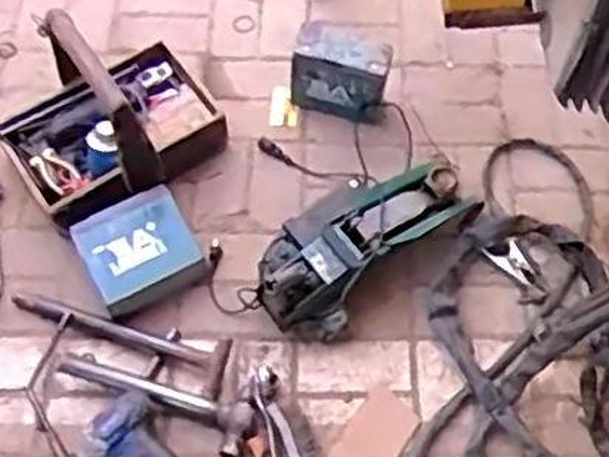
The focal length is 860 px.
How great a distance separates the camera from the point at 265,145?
1.582m

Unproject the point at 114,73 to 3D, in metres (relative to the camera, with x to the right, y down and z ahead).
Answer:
(-0.339, -0.279, 1.559)

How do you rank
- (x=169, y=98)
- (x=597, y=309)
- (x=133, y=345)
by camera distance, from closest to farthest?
(x=597, y=309) < (x=133, y=345) < (x=169, y=98)

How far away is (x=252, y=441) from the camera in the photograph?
1357mm

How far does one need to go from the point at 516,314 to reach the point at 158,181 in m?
0.655

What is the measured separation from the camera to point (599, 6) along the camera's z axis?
1118 millimetres

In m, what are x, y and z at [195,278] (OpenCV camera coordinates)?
(-0.181, 0.083, 1.472)

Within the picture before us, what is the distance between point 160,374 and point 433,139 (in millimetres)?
663

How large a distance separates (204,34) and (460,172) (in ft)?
1.880

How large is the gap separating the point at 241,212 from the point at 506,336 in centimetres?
51.1

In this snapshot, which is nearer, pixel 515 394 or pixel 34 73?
pixel 515 394

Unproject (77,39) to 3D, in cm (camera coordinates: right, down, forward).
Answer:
(-35.1, -29.4, 135.2)

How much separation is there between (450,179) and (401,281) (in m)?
0.199

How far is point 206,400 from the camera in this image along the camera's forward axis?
4.519 ft

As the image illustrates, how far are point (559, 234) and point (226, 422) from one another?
0.655 meters

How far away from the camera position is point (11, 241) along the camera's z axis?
1.485 m

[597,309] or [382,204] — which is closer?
[597,309]

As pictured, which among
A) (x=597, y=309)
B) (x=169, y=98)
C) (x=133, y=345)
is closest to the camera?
(x=597, y=309)

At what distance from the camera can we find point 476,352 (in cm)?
146.4

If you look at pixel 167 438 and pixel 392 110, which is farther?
pixel 392 110

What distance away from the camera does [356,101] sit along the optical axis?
1.569 meters

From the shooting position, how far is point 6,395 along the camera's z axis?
138.0 centimetres

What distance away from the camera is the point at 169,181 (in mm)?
1528
